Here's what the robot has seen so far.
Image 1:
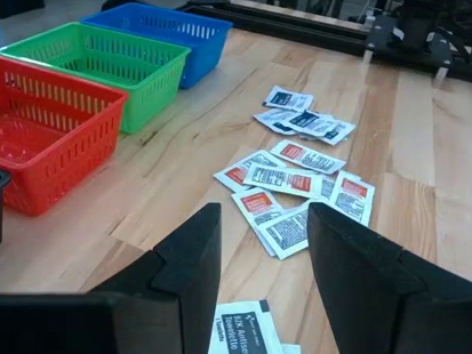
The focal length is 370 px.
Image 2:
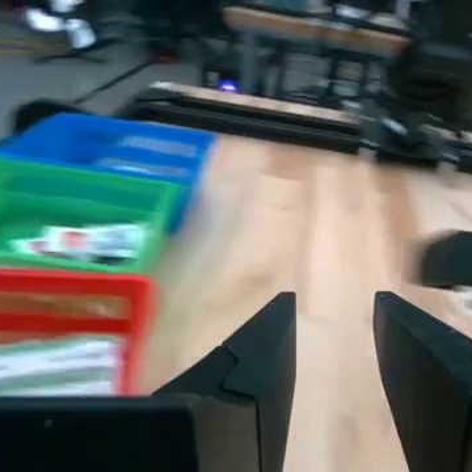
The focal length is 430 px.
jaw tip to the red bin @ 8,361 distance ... 0.18 m
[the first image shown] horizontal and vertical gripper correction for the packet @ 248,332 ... left by 0.00 m, then down by 0.10 m
